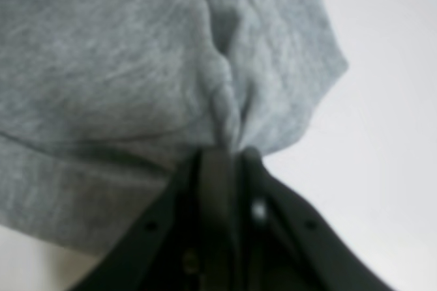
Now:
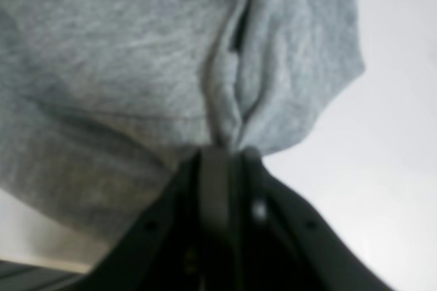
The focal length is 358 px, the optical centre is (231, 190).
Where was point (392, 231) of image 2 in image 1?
out of view
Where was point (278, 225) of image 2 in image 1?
on the gripper
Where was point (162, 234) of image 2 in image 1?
on the gripper
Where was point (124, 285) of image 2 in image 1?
on the gripper
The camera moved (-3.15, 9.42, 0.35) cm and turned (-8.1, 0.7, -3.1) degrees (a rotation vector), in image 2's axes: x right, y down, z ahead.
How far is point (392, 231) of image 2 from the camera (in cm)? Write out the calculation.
In image 1: out of view, so can't triangulate
Estimated depth ~ 12.3 cm
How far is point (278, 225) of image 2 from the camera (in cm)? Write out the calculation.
In image 1: it moves with the camera, so can't triangulate
Estimated depth ~ 8.6 cm
